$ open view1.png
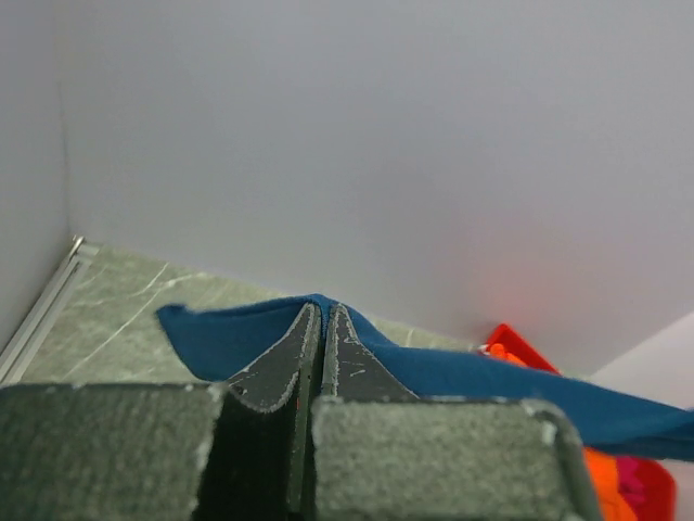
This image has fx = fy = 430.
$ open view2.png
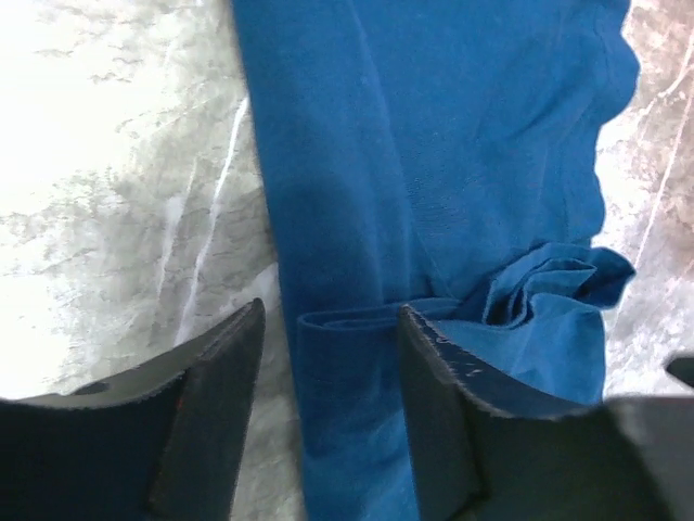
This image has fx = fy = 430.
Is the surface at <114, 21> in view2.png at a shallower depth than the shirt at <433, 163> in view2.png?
Yes

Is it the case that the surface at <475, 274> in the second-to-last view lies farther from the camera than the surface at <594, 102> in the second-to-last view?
Yes

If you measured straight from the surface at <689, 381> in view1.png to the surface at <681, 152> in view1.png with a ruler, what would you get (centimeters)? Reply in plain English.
A string stretched from the surface at <689, 381> in view1.png to the surface at <681, 152> in view1.png would measure 49.4cm.

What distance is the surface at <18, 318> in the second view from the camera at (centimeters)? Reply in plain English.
Seen from the camera, the surface at <18, 318> in the second view lies at a depth of 12.8cm.

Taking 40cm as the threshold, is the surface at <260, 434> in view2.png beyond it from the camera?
No

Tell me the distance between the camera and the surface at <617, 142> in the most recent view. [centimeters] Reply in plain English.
The camera sees the surface at <617, 142> in the most recent view at a depth of 27.2cm.

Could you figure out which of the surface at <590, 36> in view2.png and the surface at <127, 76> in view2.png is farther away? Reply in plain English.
Between the surface at <590, 36> in view2.png and the surface at <127, 76> in view2.png, the object deeper in the scene is the surface at <590, 36> in view2.png.

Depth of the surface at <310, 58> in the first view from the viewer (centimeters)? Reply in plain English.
The estimated depth of the surface at <310, 58> in the first view from the camera is 54.0cm.

